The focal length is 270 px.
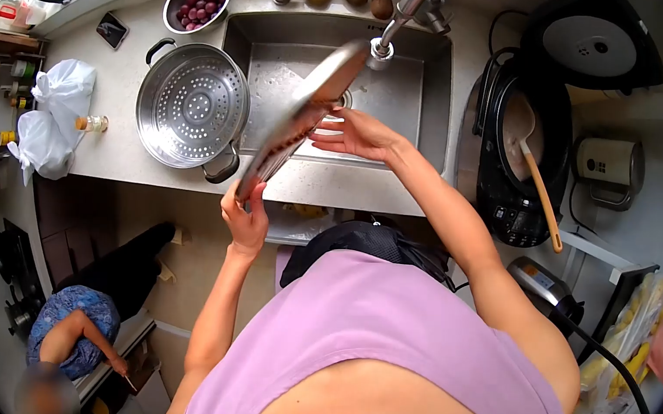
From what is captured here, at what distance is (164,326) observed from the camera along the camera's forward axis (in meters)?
1.60

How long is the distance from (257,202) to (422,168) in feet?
0.82

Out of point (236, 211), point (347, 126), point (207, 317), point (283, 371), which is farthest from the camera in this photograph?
point (347, 126)

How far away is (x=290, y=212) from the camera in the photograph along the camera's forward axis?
900 mm

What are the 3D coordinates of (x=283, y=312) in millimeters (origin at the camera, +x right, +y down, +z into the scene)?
(-59, 136, 320)

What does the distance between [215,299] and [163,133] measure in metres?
0.44

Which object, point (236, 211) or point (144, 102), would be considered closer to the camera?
point (236, 211)

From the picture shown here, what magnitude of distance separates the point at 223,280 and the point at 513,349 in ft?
1.25

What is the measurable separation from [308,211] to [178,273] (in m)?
1.17

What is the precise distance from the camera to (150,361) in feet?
5.12

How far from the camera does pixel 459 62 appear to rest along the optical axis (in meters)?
0.53

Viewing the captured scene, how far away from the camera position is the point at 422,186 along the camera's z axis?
394 mm

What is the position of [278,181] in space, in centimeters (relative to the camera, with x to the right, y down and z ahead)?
(-11.6, -5.6, 57.9)

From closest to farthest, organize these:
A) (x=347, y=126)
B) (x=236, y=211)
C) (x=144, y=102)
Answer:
(x=236, y=211)
(x=347, y=126)
(x=144, y=102)

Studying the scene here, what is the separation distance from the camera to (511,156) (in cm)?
47.0

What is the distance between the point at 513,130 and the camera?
45.4cm

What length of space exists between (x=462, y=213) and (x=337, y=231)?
21.9cm

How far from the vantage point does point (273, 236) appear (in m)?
0.75

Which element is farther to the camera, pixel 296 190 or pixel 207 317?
pixel 296 190

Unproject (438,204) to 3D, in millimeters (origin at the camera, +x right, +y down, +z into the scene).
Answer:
(161, -2, 380)

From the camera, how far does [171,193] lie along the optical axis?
1361 millimetres

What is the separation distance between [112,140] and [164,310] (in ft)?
5.10
